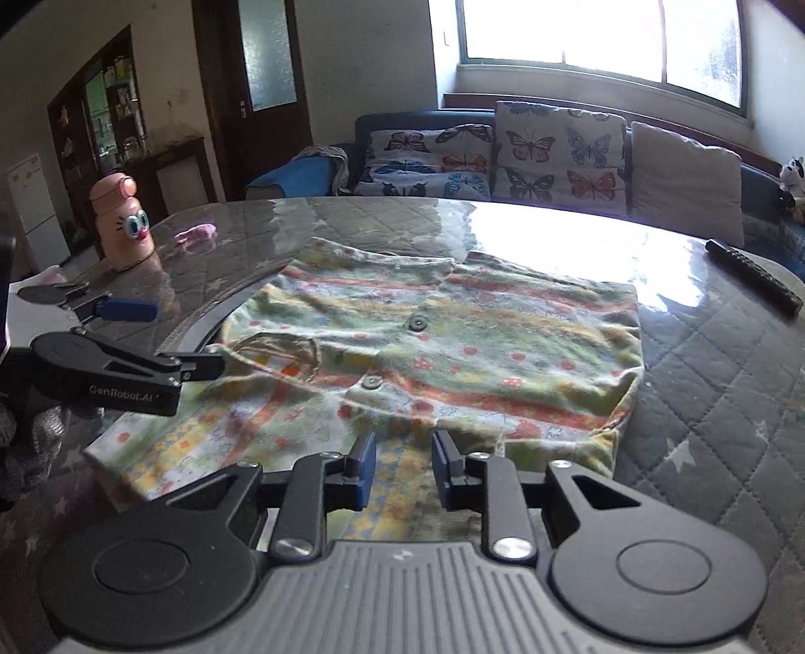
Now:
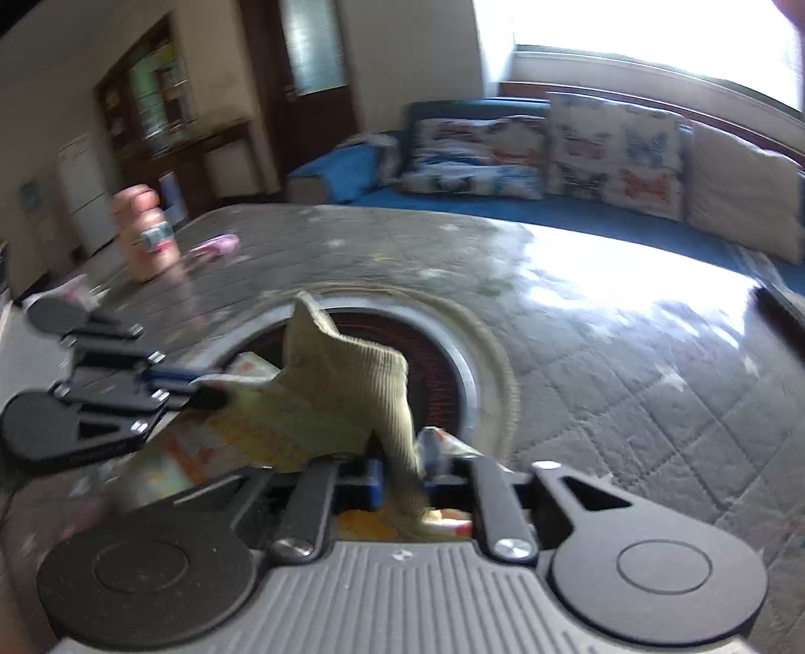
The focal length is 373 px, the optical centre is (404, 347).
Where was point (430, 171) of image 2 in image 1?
[383, 180]
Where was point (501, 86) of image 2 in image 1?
[447, 98]
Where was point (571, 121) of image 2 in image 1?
[517, 128]
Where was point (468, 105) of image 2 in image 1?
[417, 117]
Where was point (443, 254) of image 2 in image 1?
[424, 225]
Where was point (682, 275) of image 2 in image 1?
[638, 236]
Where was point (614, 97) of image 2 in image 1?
[557, 104]
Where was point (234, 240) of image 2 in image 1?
[212, 228]
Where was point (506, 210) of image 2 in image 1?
hidden
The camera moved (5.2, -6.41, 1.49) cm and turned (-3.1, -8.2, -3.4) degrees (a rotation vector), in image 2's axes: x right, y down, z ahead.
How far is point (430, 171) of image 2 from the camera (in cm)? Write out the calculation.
Match in image 1: (383, 180)
Lens distortion: too large to triangulate
Depth ≈ 148.0 cm
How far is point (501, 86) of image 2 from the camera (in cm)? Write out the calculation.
Match in image 1: (447, 98)
Lens distortion: too large to triangulate
Depth ≈ 160.4 cm
